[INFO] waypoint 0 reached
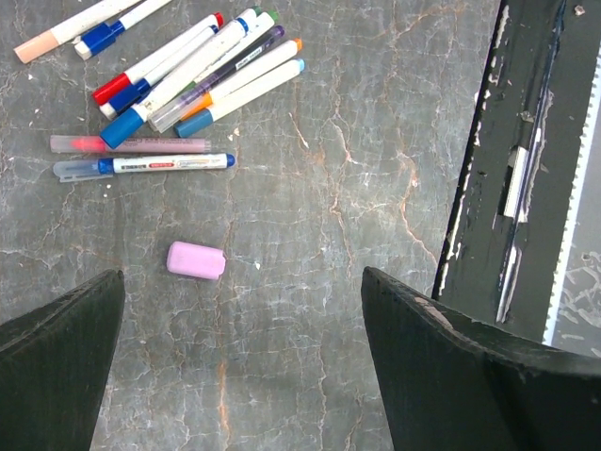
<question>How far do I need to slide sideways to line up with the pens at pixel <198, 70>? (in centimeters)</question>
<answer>left by 3 centimeters</answer>
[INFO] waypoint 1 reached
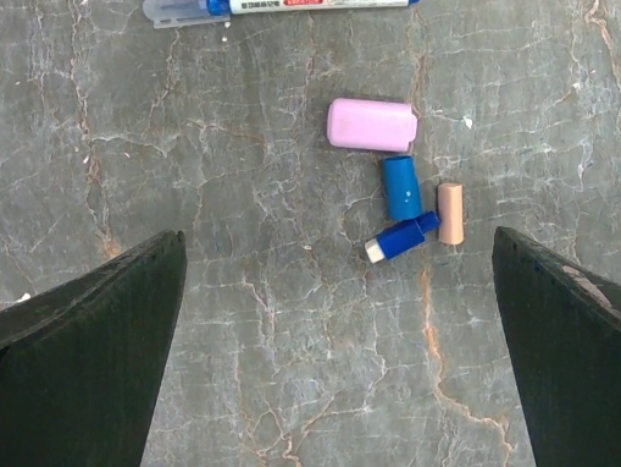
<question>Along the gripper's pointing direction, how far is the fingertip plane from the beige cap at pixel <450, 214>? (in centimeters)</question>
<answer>8 centimeters</answer>
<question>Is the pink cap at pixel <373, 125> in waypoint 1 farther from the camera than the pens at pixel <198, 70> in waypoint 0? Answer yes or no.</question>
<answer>no</answer>
